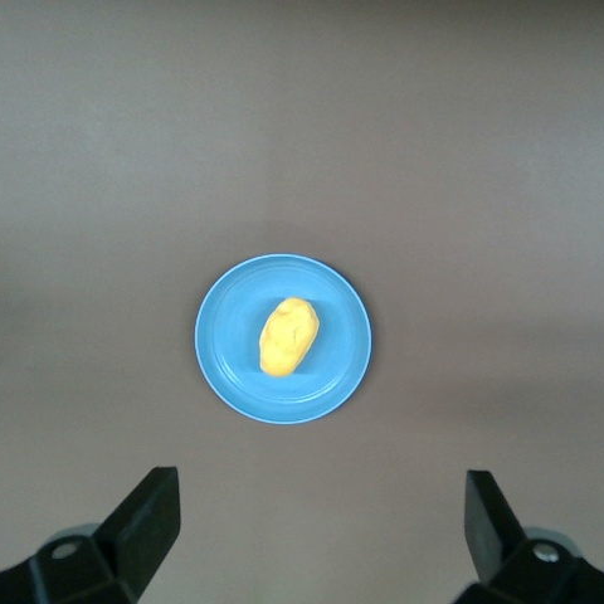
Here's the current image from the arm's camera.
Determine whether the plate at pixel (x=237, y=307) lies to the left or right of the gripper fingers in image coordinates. left
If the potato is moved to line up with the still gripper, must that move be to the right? yep
